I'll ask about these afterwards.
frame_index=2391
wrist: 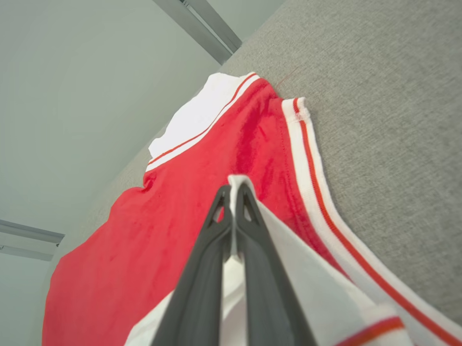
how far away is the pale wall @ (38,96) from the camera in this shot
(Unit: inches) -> 21.7 inches
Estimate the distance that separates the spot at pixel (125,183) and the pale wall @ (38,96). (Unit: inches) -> 16.4 inches
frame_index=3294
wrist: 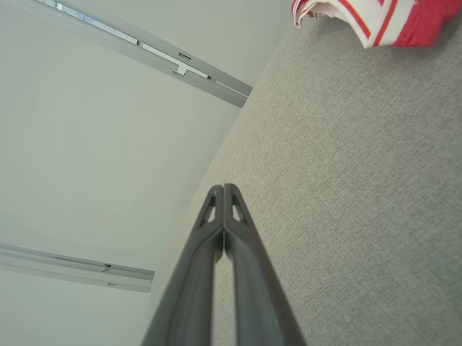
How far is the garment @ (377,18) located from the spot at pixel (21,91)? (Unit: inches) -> 33.5 inches
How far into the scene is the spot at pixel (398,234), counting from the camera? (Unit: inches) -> 6.0 inches
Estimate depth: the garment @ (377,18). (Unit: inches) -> 6.6 inches
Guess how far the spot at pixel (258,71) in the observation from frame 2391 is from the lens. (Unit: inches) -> 8.9 inches
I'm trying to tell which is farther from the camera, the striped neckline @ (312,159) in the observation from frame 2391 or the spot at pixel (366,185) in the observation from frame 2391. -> the striped neckline @ (312,159) in the observation from frame 2391
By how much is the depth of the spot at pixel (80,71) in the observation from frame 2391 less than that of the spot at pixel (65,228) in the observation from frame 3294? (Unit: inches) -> 15.9 inches
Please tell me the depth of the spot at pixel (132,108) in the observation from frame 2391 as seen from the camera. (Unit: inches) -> 24.8 inches
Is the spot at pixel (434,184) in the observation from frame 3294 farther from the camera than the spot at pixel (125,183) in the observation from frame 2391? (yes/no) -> no
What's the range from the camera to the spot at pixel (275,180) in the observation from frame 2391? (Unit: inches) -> 6.0 inches
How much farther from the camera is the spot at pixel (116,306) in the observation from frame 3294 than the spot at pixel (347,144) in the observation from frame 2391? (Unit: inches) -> 33.2 inches
